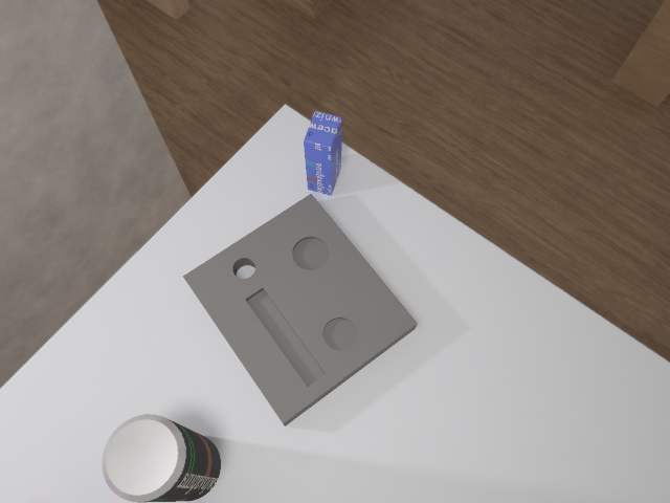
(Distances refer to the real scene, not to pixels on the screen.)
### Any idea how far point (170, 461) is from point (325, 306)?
20.2 centimeters

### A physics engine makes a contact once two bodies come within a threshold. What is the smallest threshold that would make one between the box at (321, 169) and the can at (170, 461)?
25.3 centimeters

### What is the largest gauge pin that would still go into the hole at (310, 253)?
3.4 centimeters

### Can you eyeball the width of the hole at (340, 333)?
3.0 centimeters

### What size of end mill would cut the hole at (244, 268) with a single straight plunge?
2.1 centimeters

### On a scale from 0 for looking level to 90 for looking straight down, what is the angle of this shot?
67°

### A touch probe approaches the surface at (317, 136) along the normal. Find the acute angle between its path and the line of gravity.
0°

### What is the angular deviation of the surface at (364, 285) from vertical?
90°

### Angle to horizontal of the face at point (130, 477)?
0°

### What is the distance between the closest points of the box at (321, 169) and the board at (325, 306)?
1.2 centimeters

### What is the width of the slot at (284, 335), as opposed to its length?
1.9 centimeters

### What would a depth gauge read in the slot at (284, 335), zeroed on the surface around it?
0.6 centimeters

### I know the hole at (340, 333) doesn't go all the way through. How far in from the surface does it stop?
0.4 centimeters

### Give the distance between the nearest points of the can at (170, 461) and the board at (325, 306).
5.6 centimeters

